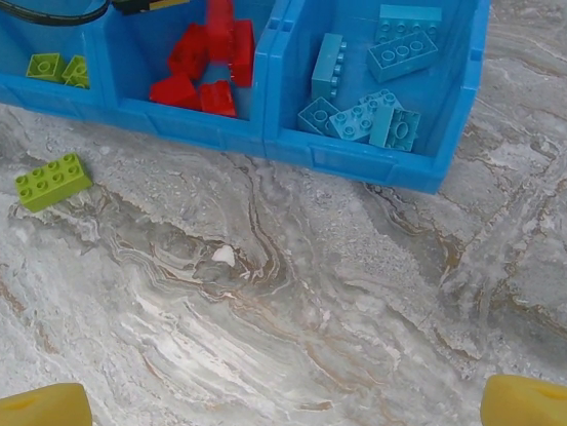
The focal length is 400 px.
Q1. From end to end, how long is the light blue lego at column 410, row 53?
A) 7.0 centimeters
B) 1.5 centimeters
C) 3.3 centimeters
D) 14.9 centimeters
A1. A

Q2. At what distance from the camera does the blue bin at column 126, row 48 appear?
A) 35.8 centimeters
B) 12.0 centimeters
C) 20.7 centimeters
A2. A

